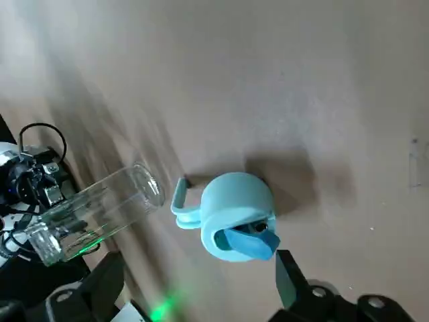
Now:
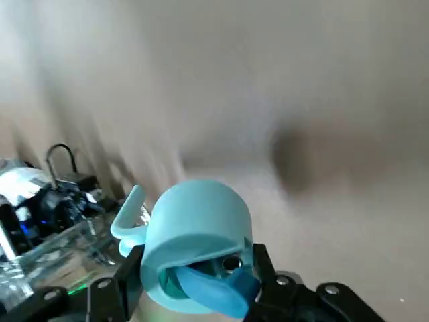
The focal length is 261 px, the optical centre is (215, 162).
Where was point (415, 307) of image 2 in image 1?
[380, 233]
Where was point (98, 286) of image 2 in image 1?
on the gripper
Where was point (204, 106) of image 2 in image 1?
[195, 74]
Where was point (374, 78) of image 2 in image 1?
[329, 29]
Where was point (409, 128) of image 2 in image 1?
[360, 71]
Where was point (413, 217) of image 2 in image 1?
[372, 152]
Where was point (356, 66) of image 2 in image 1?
[313, 20]
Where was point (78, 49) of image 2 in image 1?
[84, 34]
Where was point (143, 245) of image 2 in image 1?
moved
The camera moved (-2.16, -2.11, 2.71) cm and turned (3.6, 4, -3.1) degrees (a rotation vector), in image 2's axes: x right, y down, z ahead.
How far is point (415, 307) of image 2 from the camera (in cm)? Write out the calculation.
Match in image 1: (380, 233)
Lens distortion: small
Without the rotation = (380, 233) rotated by (-3.6, -4, 3.1) degrees = (354, 256)
Disparity in x = 354 − 415 = -61 px
Pixels from centre = 354 − 215 = 139 px
Depth = (focal length × move right − pixels from centre × move ahead) ÷ disparity = (261 × (-2.16) − 139 × 2.71) ÷ (-61) = (-563.76 − 376.69) ÷ (-61) = -940.45 ÷ (-61) = 15.4 cm
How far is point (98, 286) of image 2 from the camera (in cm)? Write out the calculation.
Match in image 1: it moves with the camera, so can't triangulate
Depth by eye ≈ 10.2 cm
